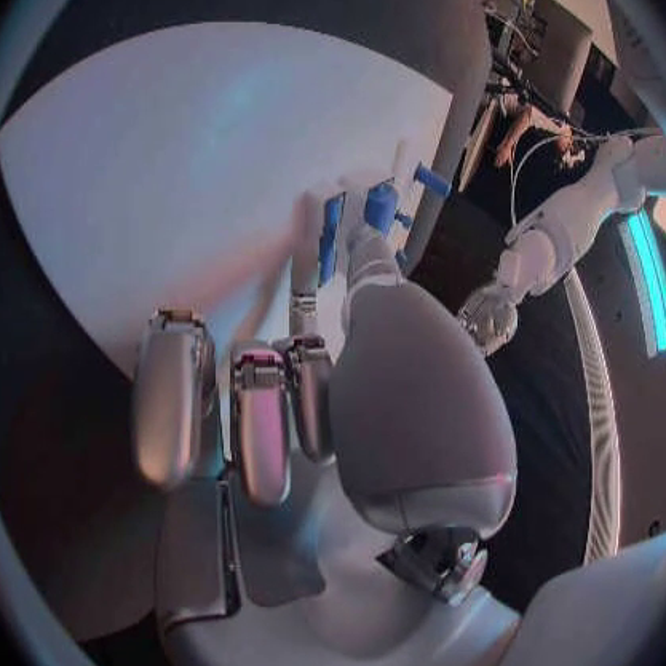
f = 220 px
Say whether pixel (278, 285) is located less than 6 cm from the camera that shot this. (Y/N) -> N
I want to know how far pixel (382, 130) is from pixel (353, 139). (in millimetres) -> Estimated: 35 mm.
